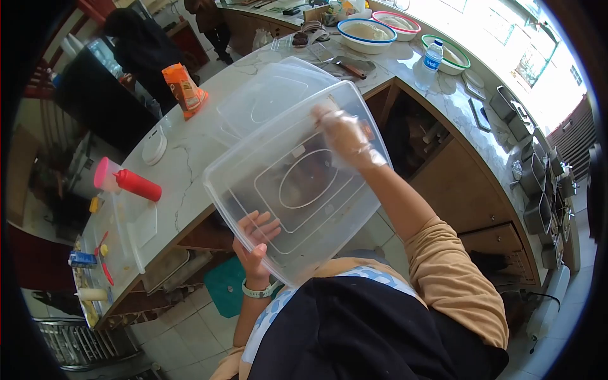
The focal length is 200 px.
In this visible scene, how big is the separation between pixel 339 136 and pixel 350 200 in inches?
7.26

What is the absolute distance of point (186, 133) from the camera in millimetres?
644

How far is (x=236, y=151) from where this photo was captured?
262 mm

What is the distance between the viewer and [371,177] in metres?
0.339

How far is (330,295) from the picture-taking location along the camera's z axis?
227 millimetres

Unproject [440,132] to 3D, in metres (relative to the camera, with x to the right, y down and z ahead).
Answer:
(0.711, -0.320, 0.795)

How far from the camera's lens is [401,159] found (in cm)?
95.7

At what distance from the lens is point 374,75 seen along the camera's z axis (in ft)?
2.020

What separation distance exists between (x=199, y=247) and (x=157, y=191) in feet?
0.954

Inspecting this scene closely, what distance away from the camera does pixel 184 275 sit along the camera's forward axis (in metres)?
0.810

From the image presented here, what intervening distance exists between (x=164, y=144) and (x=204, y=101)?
0.245 meters

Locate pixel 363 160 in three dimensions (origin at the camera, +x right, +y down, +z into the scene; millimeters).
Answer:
(107, -59, 338)

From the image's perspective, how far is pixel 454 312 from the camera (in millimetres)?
130

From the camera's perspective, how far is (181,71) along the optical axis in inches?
19.31

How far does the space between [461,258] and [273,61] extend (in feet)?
3.050

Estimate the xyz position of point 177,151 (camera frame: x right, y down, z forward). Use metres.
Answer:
(-0.485, -0.162, 0.624)

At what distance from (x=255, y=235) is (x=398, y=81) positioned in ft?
2.490
